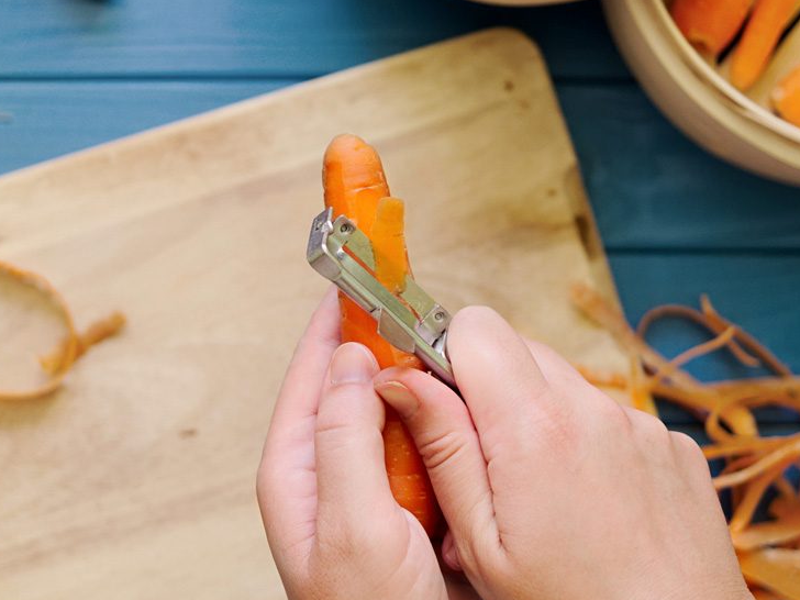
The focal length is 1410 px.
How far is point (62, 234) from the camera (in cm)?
67.6
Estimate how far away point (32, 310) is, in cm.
68.0
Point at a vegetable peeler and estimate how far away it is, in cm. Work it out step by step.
Position in the image: (374, 296)
Edge pixels: (313, 219), (454, 382)
Size in pixels = √((454 − 313)² + (382 − 219)²) = 216 px
True size ≈ 7.4 cm
Depth = focal length × true size ÷ size in pixels = 1410 × 7.4 ÷ 216 = 48.3 cm
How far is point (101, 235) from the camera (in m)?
0.676
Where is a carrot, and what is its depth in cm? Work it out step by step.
Position in the image: (386, 235)
Edge pixels: (350, 136), (433, 535)
Size in pixels = √((433 − 350)² + (535 − 136)²) = 408 px
True size ≈ 15.5 cm
Depth = focal length × true size ÷ size in pixels = 1410 × 15.5 ÷ 408 = 53.6 cm
